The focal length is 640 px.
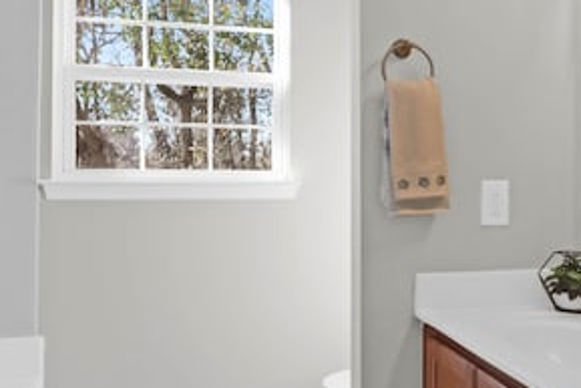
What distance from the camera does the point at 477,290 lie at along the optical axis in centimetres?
185

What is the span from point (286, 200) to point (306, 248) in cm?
23

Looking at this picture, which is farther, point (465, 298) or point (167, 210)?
point (167, 210)

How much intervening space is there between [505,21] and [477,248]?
0.69 metres

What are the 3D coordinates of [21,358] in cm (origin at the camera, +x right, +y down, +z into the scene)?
(-103, 64, 264)

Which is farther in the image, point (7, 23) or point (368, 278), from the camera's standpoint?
point (7, 23)

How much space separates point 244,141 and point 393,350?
137cm

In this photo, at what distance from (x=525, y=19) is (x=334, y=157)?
1.18 metres

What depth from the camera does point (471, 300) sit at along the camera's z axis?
1850 mm

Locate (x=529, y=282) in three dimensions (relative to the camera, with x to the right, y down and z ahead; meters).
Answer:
(0.73, 0.27, 1.87)

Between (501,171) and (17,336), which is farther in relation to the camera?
(17,336)

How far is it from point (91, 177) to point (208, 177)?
473 millimetres

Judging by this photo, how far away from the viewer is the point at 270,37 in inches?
116

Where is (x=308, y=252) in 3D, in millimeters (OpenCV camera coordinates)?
(91, 260, 2866)

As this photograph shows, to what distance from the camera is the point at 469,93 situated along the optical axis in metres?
1.86

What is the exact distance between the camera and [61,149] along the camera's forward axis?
279cm

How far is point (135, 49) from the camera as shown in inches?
114

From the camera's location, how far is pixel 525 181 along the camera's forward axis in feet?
6.21

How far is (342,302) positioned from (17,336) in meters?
1.31

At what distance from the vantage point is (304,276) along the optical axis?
113 inches

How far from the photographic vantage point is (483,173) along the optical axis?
6.15 feet
